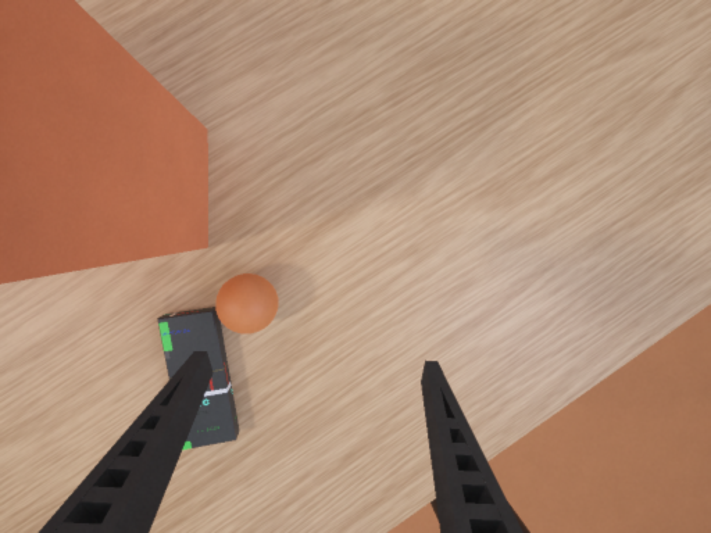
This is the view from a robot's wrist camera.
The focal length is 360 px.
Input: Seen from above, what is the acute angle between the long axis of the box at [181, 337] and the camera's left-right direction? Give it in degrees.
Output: 83
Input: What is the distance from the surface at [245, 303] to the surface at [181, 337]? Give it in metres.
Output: 0.05
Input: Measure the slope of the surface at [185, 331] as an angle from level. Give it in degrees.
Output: 0
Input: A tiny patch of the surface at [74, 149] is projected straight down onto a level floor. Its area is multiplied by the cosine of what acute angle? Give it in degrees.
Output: 90
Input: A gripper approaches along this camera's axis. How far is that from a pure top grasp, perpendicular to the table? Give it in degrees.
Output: 9
